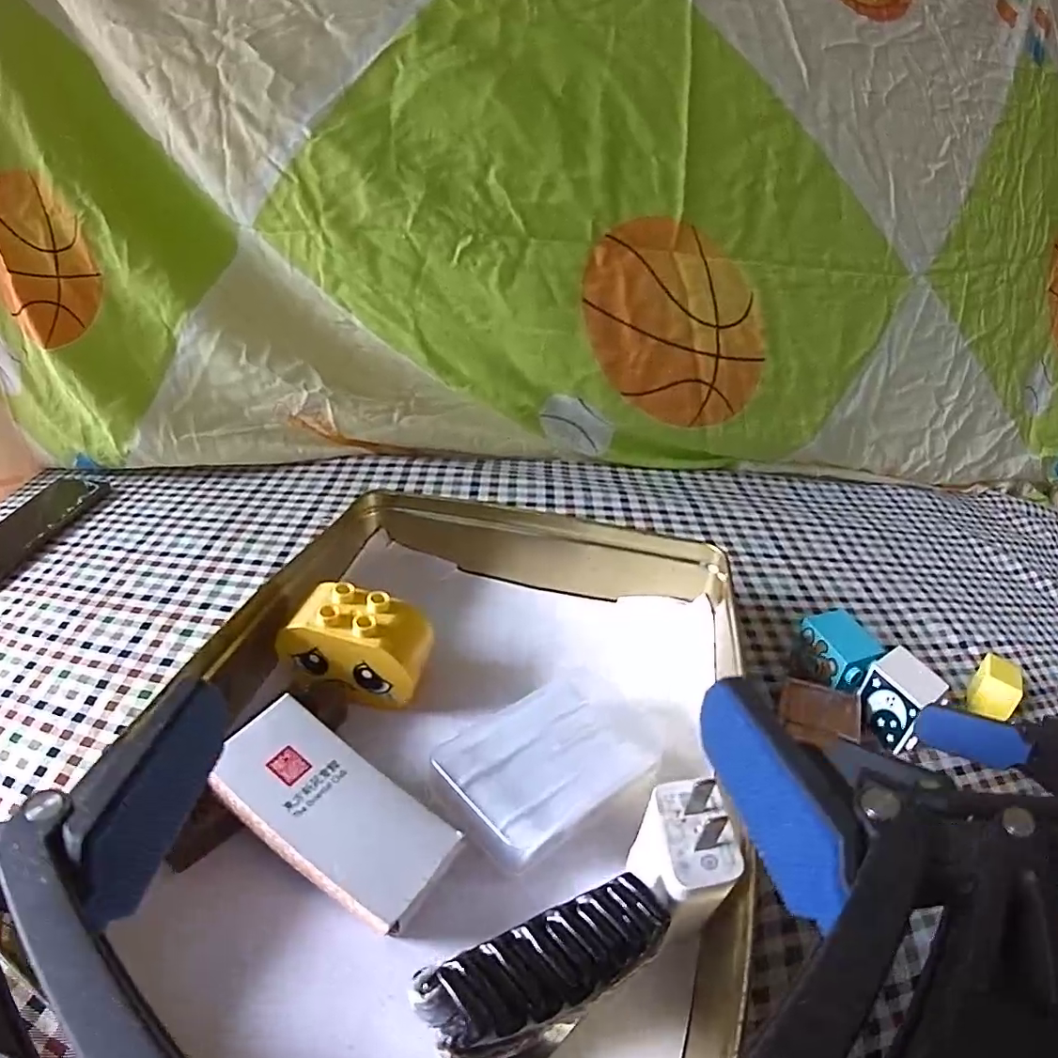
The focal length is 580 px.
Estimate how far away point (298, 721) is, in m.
0.176
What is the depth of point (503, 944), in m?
0.110
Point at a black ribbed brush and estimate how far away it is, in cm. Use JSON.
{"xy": [544, 957], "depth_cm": 10.7}
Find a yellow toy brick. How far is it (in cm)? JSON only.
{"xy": [353, 645], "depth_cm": 22.1}
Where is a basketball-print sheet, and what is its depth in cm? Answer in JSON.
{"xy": [478, 206], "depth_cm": 35.0}
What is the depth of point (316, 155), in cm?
32.8
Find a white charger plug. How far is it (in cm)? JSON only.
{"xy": [690, 845], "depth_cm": 13.0}
